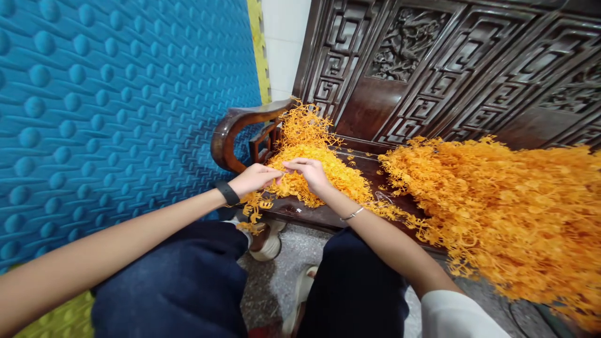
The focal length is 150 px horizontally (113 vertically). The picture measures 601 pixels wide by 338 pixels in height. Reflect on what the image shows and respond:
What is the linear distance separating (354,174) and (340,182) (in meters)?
0.07

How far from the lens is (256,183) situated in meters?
0.24

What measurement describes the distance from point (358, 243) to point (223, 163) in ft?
1.01

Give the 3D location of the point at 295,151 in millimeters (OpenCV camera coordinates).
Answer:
(-3, -73, 457)

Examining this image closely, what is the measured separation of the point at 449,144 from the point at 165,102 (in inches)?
28.68

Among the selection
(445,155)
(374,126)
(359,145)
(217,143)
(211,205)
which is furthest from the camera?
(359,145)

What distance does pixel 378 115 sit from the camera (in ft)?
1.93

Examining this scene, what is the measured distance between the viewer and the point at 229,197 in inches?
8.31

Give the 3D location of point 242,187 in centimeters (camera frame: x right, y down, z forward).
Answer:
(-8.0, 3.7, 22.3)

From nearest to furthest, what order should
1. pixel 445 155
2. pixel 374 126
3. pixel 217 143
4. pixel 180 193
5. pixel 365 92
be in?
pixel 217 143
pixel 180 193
pixel 445 155
pixel 365 92
pixel 374 126

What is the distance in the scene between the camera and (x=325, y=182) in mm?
264

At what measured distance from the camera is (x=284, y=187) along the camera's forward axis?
16.04 inches

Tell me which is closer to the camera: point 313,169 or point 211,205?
point 211,205

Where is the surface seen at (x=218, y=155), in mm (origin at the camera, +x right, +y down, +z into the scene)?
(-132, -31, 252)

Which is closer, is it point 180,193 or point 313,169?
point 313,169

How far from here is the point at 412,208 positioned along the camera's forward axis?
0.46 m

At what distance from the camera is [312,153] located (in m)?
0.45

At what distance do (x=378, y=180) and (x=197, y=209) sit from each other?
0.56 metres

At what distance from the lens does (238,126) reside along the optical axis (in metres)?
0.27

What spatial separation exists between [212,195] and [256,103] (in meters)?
0.49

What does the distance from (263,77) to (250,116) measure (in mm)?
417

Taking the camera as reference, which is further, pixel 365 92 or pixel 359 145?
pixel 359 145

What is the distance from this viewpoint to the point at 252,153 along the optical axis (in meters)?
0.39
